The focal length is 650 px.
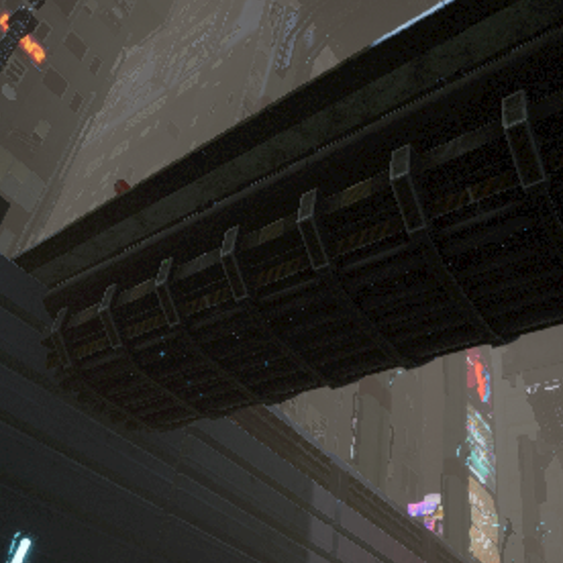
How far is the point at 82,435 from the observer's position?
11.8 m

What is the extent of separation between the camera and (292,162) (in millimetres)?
9659

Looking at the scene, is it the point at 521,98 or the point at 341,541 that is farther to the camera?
the point at 341,541

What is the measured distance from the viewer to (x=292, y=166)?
9216 mm

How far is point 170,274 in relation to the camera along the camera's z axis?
9927 mm

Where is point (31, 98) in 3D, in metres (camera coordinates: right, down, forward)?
(-10.78, -7.67, 29.11)

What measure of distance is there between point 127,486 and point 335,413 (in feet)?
92.8

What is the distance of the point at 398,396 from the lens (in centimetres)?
4612

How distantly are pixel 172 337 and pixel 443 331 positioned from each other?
4107mm

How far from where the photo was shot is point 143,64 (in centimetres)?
5837

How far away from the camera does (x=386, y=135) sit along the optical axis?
8340 millimetres

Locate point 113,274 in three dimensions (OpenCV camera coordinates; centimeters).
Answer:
(-284, -7, 1105)

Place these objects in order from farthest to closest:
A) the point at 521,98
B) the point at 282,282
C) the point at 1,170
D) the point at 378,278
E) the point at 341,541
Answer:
the point at 1,170 > the point at 341,541 > the point at 282,282 > the point at 378,278 > the point at 521,98

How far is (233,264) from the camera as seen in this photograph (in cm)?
911

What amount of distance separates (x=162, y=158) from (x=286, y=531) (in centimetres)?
3496

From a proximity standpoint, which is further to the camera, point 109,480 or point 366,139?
point 109,480

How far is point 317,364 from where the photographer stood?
9.88 metres

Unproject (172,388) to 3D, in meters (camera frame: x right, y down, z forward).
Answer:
(-1.89, 1.88, 11.07)

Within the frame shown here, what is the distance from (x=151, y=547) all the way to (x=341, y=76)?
30.2 ft

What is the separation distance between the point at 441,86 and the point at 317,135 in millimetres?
1805

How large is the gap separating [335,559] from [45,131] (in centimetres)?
2200

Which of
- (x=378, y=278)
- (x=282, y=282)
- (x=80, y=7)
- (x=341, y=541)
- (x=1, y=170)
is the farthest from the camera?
(x=80, y=7)

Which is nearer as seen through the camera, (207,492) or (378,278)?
(378,278)
